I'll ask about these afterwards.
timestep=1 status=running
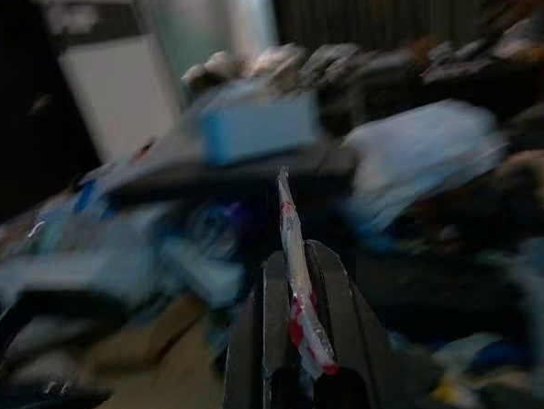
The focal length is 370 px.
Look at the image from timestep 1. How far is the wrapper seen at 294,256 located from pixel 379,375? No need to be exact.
3 cm

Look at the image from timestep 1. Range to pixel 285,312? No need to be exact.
8 cm

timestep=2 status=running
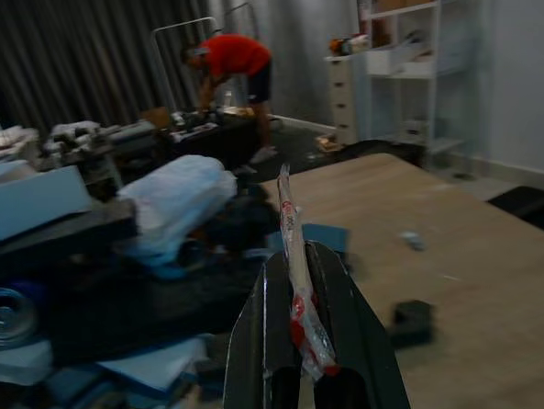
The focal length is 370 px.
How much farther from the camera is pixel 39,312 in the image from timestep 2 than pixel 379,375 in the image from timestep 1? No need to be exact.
26 cm

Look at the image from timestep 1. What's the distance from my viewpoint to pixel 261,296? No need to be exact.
8 cm

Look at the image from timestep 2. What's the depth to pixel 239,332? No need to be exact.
8 cm

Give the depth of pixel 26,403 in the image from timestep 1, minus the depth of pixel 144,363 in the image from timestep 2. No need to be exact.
-16 cm

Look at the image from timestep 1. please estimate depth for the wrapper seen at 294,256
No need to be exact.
9 cm

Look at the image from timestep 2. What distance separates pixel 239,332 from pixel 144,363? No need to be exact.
28 cm

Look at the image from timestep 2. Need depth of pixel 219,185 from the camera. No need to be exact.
45 cm

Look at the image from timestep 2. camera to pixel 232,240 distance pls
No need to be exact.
45 cm

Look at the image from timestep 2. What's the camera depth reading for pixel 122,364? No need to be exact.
31 cm

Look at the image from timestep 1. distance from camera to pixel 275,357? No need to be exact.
7 cm

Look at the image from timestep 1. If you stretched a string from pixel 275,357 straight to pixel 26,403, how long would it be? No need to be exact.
14 cm

